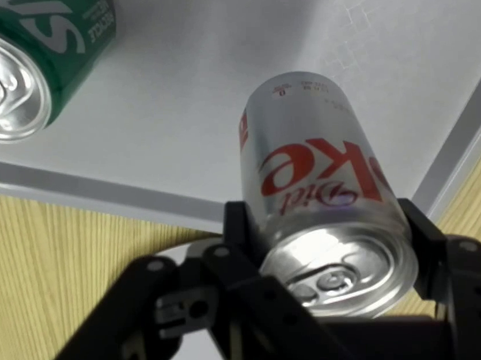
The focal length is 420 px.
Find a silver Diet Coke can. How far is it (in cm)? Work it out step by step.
Pixel: (317, 178)
Edge pixels: (247, 215), (387, 181)
Span in the image = √((387 - 247)² + (215 - 181)²) = 144 px
Physical span ≈ 5.0 cm
Depth = focal length × physical span / span in the image = 420 × 5.0 / 144 = 14.6 cm
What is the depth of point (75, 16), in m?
0.21
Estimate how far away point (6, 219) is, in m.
0.37
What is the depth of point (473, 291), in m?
0.09
